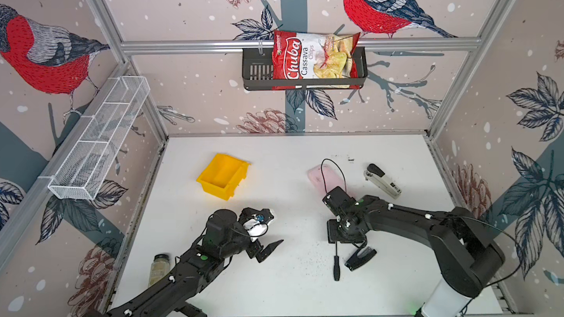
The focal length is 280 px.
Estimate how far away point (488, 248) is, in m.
0.49
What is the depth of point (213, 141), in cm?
122.7
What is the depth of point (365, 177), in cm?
108.5
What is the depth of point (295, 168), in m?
1.11
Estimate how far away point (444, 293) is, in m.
0.56
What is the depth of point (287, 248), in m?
0.91
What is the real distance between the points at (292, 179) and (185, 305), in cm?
55.4
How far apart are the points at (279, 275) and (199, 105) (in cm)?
72.7
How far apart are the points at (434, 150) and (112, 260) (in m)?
1.30
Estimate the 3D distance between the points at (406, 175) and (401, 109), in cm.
29.1
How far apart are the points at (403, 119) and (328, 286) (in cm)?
77.9
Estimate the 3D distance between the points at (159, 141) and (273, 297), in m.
0.84
